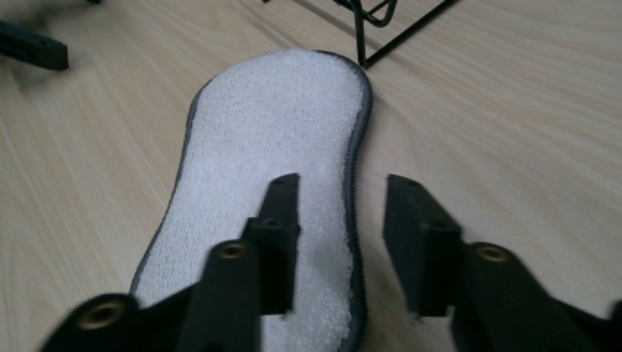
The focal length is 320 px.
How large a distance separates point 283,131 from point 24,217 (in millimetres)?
154

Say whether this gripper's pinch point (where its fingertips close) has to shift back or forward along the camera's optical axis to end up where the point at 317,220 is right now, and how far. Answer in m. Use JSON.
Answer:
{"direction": "forward", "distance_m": 0.019}

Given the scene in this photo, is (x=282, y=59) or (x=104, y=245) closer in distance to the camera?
(x=104, y=245)

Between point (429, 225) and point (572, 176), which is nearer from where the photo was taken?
point (429, 225)

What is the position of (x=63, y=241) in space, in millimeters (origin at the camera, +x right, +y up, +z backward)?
(-127, -34, -163)

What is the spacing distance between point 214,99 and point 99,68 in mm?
120

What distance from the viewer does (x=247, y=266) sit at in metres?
0.063

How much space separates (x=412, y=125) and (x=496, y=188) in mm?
47

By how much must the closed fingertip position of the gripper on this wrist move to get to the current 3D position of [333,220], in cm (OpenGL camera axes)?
(0.1, -1.2, -1.9)

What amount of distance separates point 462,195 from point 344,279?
62mm

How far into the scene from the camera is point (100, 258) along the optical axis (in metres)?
0.154

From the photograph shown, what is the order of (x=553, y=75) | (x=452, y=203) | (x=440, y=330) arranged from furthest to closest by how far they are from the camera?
1. (x=553, y=75)
2. (x=452, y=203)
3. (x=440, y=330)

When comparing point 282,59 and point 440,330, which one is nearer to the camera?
point 440,330

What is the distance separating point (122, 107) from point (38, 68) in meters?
0.108

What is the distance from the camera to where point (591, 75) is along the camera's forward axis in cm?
15.0

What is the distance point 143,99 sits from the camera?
0.673 feet

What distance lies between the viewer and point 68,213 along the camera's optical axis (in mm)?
172

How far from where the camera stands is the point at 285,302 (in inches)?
2.93

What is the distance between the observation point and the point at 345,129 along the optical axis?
0.154m

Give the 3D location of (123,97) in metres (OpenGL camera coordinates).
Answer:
(-0.123, 0.052, -0.210)

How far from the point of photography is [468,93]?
159mm

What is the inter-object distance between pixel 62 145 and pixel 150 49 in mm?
89

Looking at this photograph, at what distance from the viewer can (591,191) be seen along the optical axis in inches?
4.94

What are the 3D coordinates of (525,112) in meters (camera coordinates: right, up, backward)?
(0.101, 0.030, -0.148)

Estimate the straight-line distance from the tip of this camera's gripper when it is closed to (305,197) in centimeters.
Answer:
2.8

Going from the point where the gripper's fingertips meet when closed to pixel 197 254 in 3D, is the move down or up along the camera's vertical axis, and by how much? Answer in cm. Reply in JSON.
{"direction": "down", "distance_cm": 2.5}

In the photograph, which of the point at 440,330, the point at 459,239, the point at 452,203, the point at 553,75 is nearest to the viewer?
the point at 459,239
